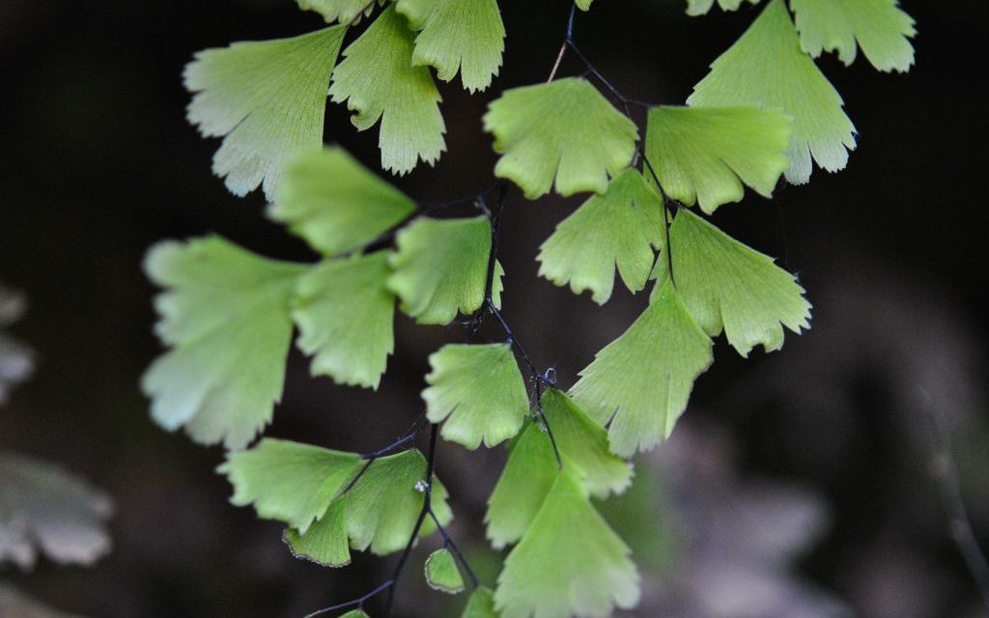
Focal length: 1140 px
(1) At what distance from the camera does the black wiry stem seen at x=454, y=549 appear? Answer in metres. No need to be exact.
Solution: about 0.11 m
(2) What's the z-distance of the thin dark stalk seen at x=418, y=520 from the camera? Answer in metres. No need to be exact.
Solution: about 0.11 m
(3) Now find how far the thin dark stalk seen at x=418, y=520 is from the light green leaflet seen at x=218, y=339. Answer in metres. No need to be exact.
Solution: about 0.03 m
